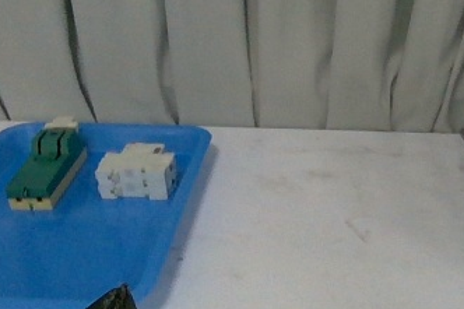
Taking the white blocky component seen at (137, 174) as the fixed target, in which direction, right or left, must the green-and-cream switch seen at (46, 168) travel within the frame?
Right.
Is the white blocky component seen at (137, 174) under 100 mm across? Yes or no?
Yes.
